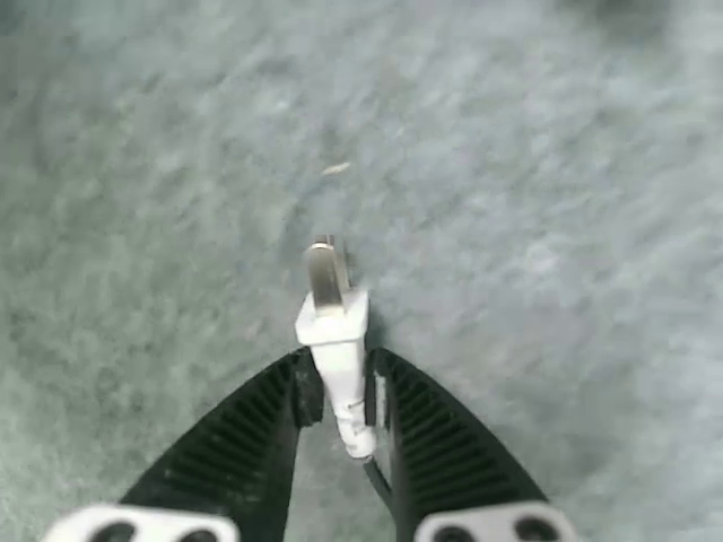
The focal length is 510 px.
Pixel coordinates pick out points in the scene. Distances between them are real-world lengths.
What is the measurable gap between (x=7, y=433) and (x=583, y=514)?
17.3cm

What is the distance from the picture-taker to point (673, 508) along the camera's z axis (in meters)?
0.125

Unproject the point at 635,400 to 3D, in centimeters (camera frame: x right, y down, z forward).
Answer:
(6.1, 3.0, 11.8)

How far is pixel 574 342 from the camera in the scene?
117 mm

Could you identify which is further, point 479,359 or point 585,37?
point 479,359

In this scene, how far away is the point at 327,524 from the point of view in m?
0.147

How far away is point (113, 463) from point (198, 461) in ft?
0.301

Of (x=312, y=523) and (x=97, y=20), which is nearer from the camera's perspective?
(x=97, y=20)

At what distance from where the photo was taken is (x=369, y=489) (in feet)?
0.462

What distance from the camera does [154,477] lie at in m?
0.081

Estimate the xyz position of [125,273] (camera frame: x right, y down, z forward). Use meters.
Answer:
(-0.065, 0.001, 0.135)

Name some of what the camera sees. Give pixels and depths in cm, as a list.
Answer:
- white plug (332,323): 11.2 cm

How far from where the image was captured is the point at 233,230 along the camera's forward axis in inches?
4.96

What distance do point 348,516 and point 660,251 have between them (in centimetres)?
10.7

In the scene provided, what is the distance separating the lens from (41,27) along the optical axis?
0.391ft

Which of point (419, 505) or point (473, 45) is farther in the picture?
point (473, 45)

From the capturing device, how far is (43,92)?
12.4cm
